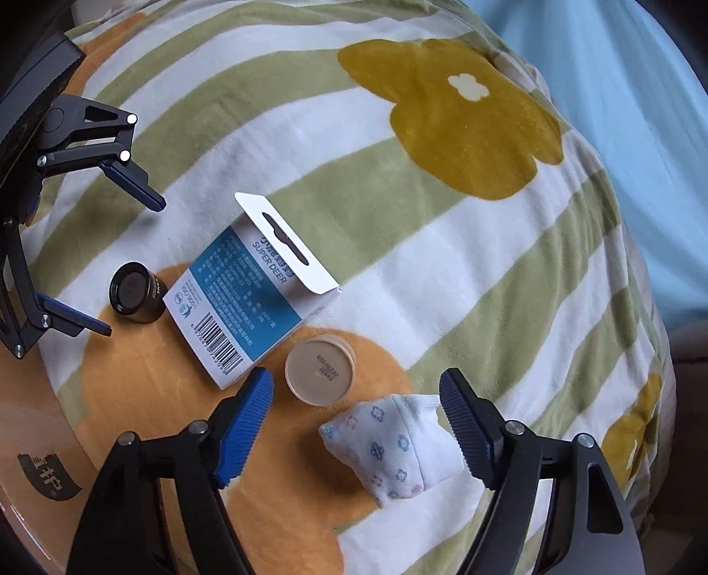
Prompt: Report the point-to-point distance between point 405,457 and the blue-and-white box at 252,305. Reply in plain English.
Response: That's roughly 0.107 m.

Prompt: Check whether the camera can see a folded white floral sock. Write 1 for yes and 0 for no.
Response: 1

Prompt: does the tan round lid exceed 0.3 m in distance from the camera
Write 1 for yes and 0 for no.
Response: 0

Prompt: If you measured from the camera, would point 183,148 or point 424,95 be closer? Reply in plain English.
Response: Point 183,148, it seems.

